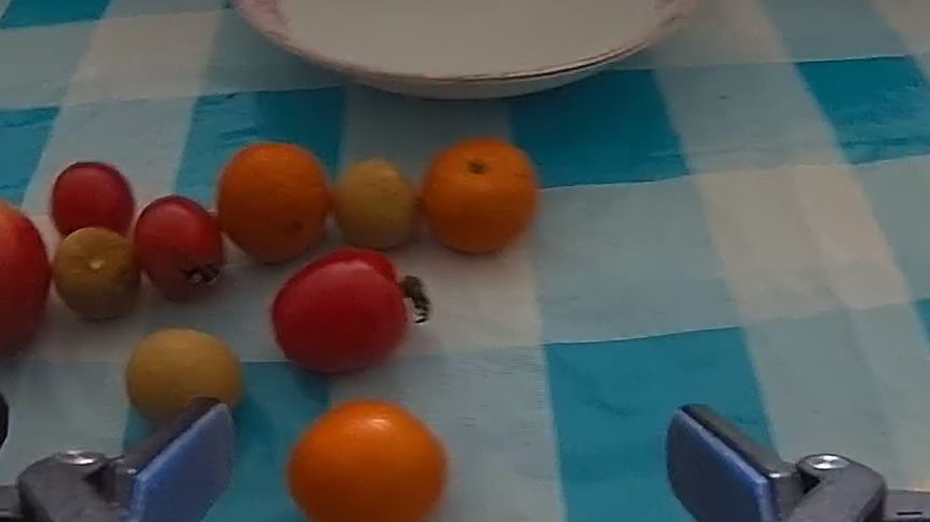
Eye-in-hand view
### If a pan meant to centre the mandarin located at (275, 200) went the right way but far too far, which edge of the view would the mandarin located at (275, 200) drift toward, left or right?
Right.

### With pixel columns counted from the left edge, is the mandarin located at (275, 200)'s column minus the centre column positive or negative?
Negative.

